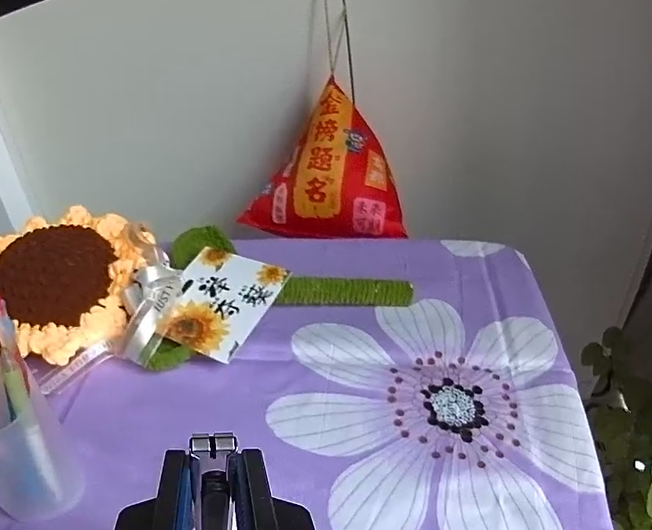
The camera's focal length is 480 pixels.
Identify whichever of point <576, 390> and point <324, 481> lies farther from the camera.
point <576, 390>
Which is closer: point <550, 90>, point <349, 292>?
point <349, 292>
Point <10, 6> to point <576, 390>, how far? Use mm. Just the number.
825
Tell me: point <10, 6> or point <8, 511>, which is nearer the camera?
point <8, 511>
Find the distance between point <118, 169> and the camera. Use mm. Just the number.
679
